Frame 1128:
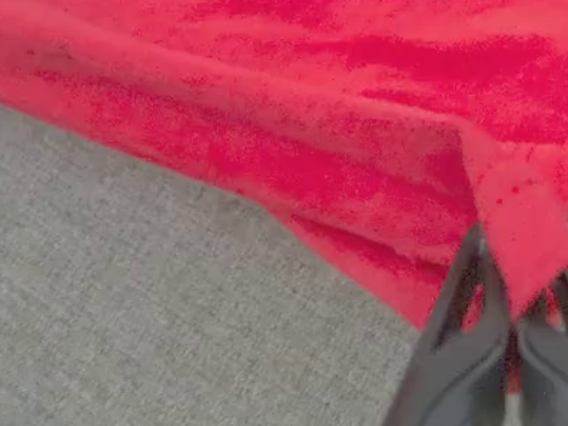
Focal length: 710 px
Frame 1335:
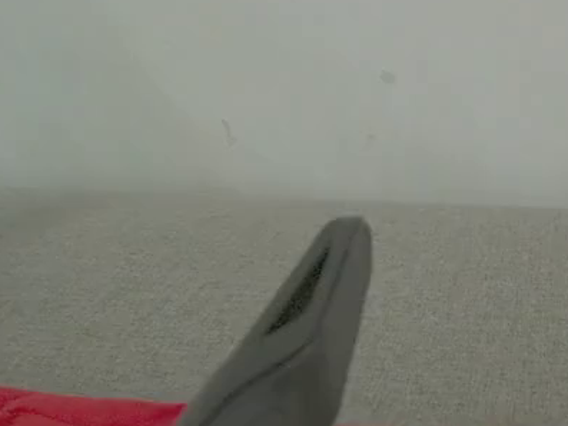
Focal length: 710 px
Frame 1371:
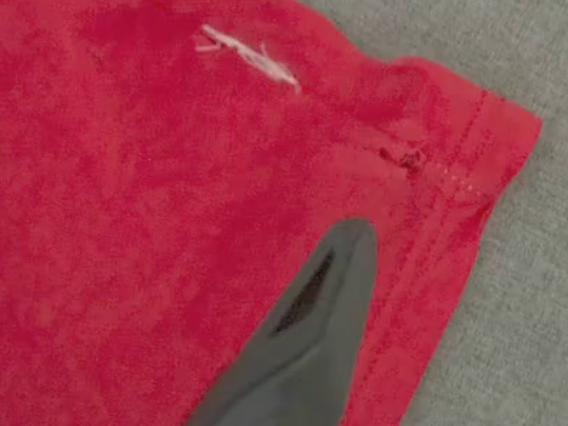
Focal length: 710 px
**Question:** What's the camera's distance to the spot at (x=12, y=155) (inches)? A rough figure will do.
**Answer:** 8 inches.

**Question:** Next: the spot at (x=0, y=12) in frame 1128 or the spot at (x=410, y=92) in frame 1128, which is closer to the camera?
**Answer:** The spot at (x=410, y=92) in frame 1128.

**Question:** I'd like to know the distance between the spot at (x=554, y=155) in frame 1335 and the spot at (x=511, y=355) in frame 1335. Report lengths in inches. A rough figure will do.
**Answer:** 9 inches.

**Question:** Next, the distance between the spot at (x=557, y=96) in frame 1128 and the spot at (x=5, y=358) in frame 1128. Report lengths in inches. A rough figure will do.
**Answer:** 6 inches.

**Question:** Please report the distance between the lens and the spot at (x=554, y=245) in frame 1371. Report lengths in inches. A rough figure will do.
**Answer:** 7 inches.

